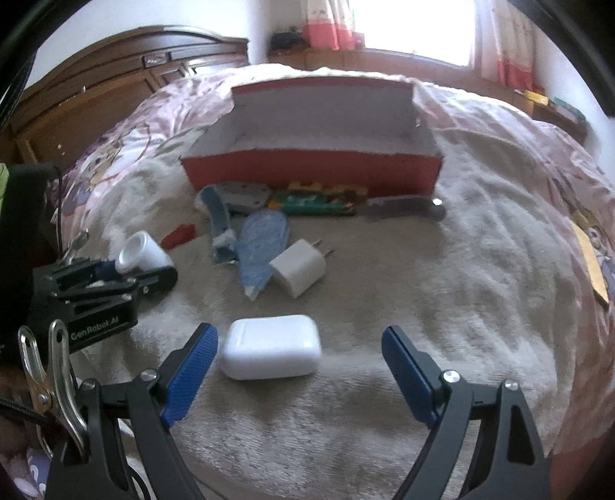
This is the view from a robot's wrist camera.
Estimate the distance from the camera to the white earbud case located at (271, 346). The white earbud case located at (271, 346) lies at roughly 11.4 centimeters from the camera.
Can you tell how far the white charger located at (302, 267) is from the camera? The picture puts the white charger located at (302, 267) at a depth of 15.0 centimeters.
In this picture, how far from the camera is the point at (321, 118)? The point at (321, 118) lies at roughly 31.0 centimeters from the camera.
